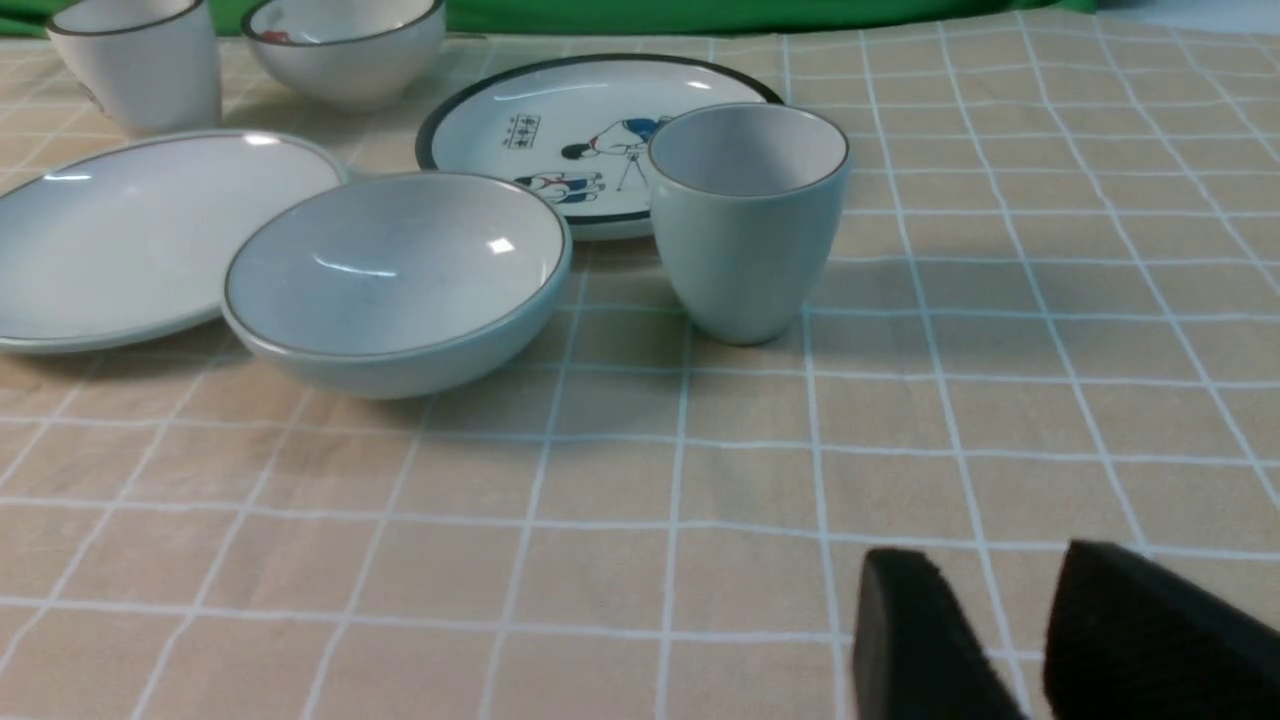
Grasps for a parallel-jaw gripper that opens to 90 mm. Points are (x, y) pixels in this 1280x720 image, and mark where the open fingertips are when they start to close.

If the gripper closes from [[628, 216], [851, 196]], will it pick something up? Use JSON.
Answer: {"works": true}

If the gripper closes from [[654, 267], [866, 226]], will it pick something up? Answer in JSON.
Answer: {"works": true}

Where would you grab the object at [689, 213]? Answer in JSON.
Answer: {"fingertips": [[628, 214], [863, 219]]}

